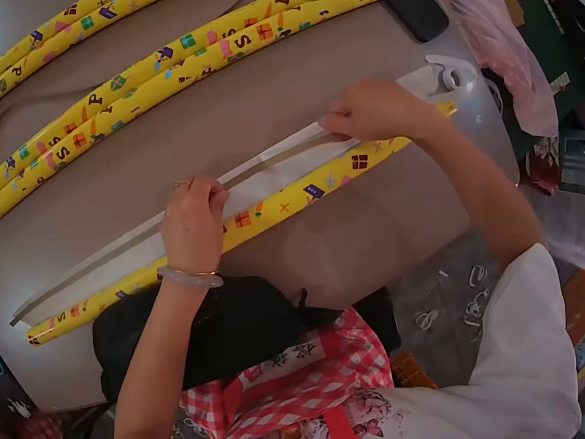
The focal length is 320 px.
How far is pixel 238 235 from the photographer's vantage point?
35.7cm

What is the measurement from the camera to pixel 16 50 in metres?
0.272

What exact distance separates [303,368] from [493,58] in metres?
0.833

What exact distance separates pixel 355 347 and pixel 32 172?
1.756 ft

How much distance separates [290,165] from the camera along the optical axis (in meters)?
0.379

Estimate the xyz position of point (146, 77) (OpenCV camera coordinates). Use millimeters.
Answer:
(-164, -164, 313)

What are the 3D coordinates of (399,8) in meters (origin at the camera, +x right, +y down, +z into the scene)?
(0.168, -0.292, 0.365)

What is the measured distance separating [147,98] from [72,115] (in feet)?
0.333

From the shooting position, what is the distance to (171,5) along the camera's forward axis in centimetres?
33.4

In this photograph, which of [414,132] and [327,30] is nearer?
[414,132]

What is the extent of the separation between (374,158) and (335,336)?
280 mm

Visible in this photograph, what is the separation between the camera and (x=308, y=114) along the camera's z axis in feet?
1.207

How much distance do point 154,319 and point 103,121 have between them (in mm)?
236

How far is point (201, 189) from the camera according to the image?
1.034 feet

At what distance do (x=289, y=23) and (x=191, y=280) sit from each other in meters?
0.313

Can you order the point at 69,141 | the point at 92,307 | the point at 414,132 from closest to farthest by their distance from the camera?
the point at 414,132 < the point at 69,141 < the point at 92,307

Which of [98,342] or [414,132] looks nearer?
[414,132]

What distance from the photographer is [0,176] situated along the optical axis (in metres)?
0.295

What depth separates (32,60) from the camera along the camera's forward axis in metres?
0.282

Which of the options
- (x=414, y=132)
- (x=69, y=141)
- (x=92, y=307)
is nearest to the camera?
(x=414, y=132)

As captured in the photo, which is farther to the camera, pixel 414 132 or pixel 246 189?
pixel 246 189

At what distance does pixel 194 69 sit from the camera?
0.325m

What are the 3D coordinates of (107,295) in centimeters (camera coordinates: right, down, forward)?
(-22.6, 10.0, 34.3)
